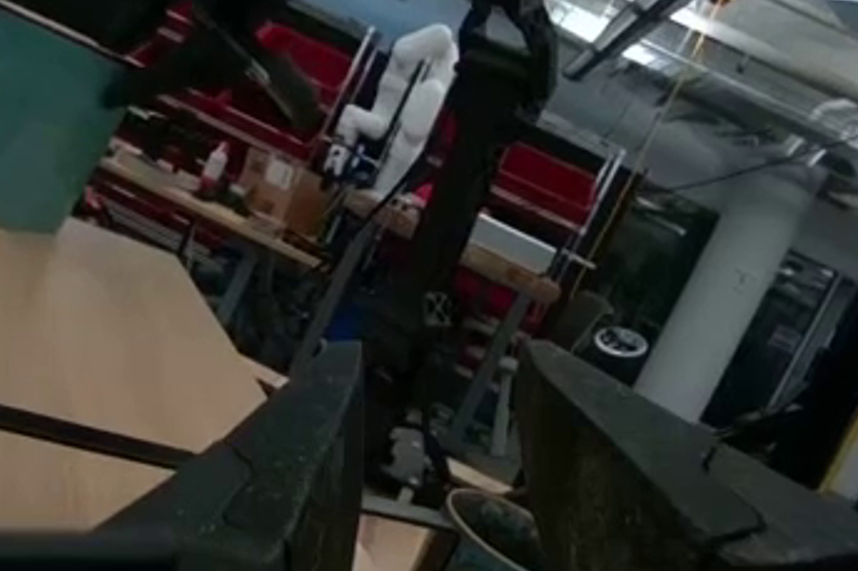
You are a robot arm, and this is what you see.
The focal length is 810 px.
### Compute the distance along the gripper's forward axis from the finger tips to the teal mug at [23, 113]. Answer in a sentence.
Projected onto the approach axis, the distance from the fingertips to the teal mug at [23, 113] comes to 14.2 inches.

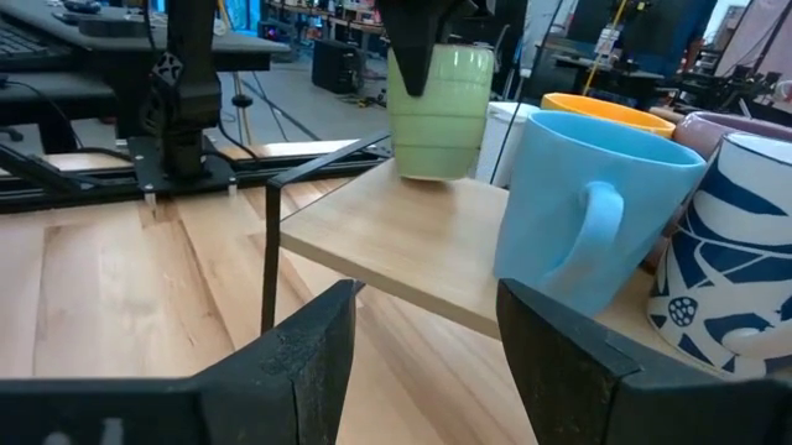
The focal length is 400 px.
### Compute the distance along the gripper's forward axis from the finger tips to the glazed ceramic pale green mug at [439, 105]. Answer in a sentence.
Projected onto the approach axis, the distance from the fingertips to the glazed ceramic pale green mug at [439, 105] comes to 8.6 inches.

